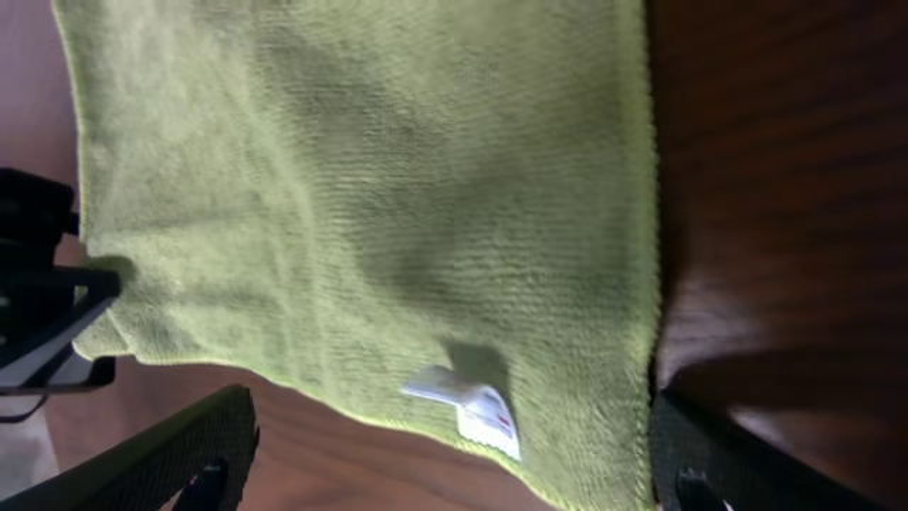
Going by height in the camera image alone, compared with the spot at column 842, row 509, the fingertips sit higher.
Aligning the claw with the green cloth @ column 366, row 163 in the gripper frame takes 2.4 cm left and 4.0 cm up.
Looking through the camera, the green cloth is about 13.1 cm away.
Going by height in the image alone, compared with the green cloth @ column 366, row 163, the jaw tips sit lower.
